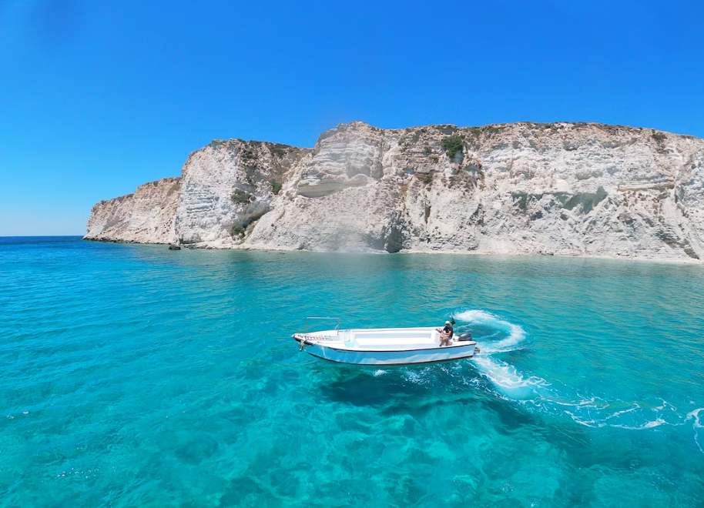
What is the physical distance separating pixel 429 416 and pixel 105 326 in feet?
48.3

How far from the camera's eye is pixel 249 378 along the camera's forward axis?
1045 cm

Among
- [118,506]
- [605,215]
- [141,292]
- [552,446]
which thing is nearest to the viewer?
[118,506]

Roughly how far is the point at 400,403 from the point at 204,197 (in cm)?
5999

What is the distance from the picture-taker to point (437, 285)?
25000mm

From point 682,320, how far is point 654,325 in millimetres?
2499

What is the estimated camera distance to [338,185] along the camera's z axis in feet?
174

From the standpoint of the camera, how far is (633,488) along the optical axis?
6.41m

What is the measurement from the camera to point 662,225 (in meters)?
44.2

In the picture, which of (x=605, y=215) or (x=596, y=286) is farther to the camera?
(x=605, y=215)

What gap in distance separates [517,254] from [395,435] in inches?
1854

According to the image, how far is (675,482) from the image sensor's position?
21.4 ft

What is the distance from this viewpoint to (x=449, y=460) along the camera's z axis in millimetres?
7109

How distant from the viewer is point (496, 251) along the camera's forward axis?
49344 millimetres

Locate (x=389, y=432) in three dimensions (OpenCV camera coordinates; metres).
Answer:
(0.91, 4.37, 7.96)

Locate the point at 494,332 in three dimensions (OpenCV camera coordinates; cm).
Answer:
(644, 353, 1473)

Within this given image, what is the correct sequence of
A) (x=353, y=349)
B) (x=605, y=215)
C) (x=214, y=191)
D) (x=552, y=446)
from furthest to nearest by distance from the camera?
(x=214, y=191) → (x=605, y=215) → (x=353, y=349) → (x=552, y=446)

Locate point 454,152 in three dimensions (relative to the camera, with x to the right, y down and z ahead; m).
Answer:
(17.15, -17.02, 54.47)

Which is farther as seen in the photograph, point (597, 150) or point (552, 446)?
point (597, 150)

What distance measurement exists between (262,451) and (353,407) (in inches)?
108

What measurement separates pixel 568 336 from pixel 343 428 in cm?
1159

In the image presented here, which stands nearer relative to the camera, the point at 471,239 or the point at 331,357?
the point at 331,357

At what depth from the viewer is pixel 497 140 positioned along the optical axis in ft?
177
